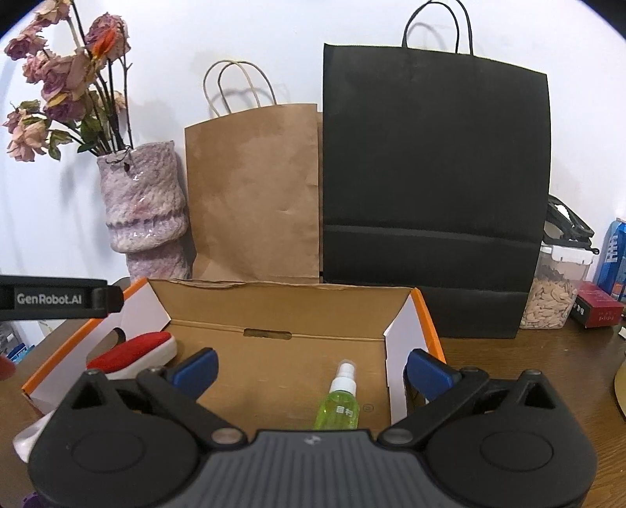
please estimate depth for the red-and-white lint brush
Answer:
In this image, the depth of the red-and-white lint brush is roughly 22.9 centimetres.
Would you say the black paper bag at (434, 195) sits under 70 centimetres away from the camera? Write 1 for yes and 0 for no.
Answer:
1
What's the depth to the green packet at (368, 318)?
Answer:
I don't see any green packet in this image.
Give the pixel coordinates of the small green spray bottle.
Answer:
(339, 401)
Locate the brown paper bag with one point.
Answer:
(254, 195)
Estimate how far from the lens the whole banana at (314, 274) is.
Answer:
The camera can't see the whole banana from here.
